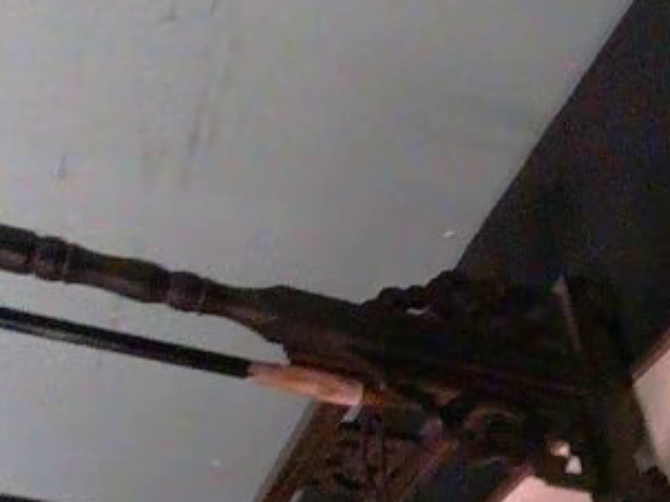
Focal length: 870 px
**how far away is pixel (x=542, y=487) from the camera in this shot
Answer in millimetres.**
About 350mm.

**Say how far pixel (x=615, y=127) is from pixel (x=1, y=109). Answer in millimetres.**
About 280mm.

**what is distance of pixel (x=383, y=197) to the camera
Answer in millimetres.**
About 461mm.

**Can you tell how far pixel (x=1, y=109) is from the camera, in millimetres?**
About 414mm.

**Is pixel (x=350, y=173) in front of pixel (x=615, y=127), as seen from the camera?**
No.

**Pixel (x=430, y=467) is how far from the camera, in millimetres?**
About 335mm.

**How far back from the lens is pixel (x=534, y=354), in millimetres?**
About 297mm.

